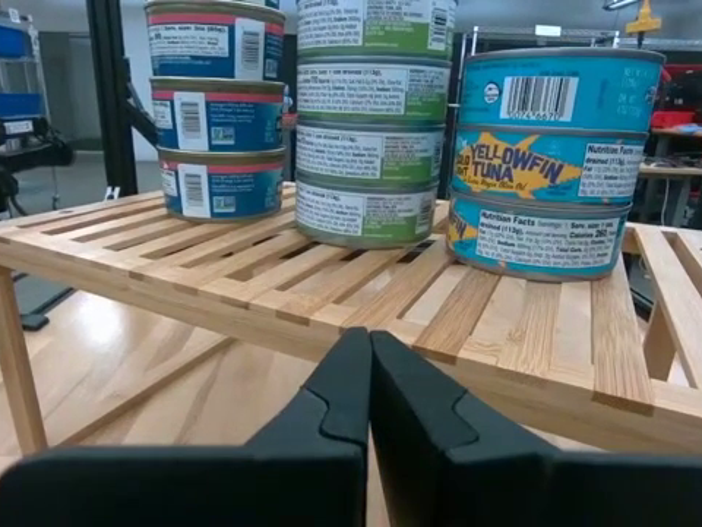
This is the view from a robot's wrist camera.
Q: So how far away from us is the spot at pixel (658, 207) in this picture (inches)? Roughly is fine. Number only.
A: 137
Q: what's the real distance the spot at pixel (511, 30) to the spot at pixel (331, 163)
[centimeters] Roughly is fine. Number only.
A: 491
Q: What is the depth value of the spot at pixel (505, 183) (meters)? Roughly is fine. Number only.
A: 0.21
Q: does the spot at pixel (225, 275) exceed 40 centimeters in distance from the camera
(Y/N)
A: N.
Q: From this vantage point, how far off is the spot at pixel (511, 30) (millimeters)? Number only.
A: 4429
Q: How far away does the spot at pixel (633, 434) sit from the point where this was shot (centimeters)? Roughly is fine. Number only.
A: 13
